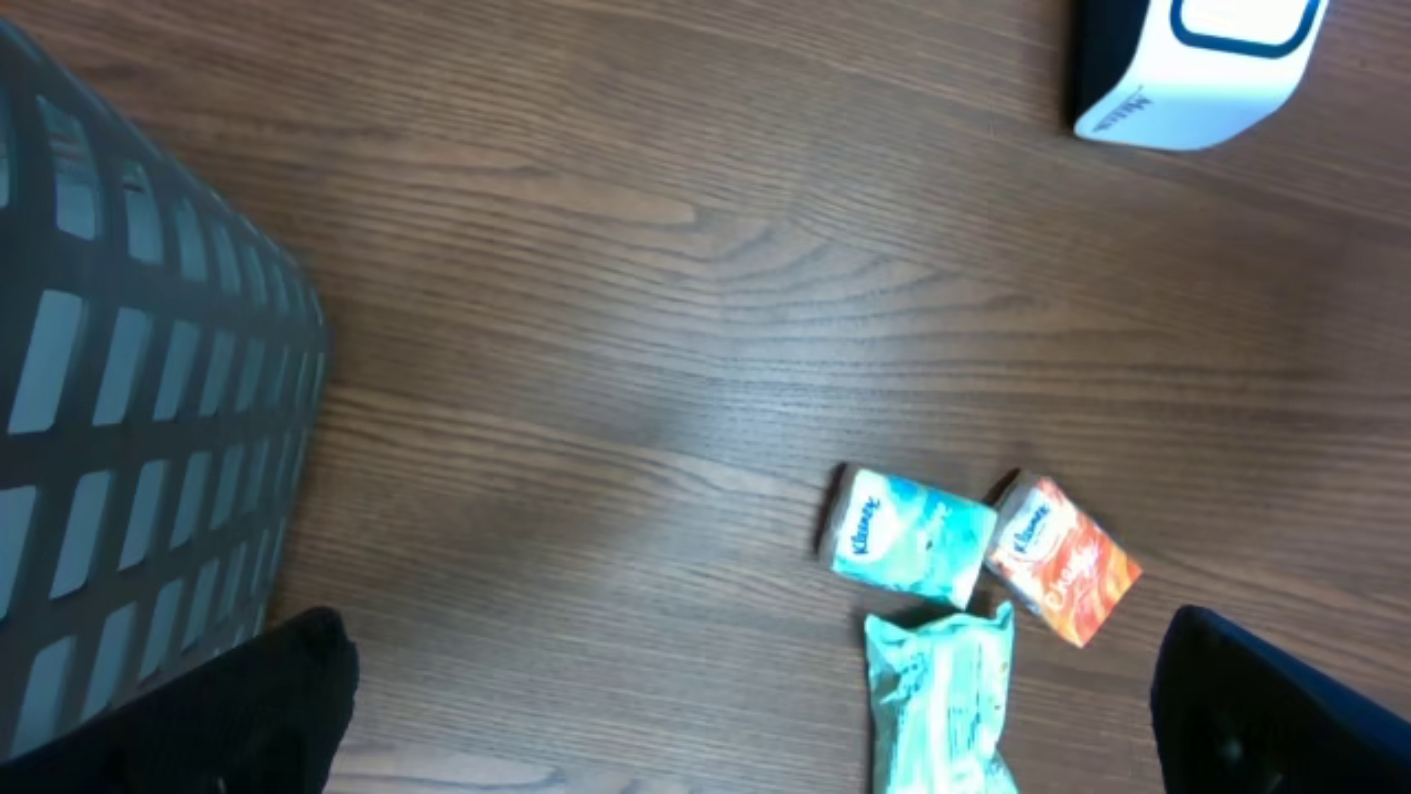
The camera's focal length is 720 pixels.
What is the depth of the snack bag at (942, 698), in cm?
36.3
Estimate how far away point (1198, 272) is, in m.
0.398
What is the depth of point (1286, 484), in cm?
40.7
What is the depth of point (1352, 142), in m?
0.413
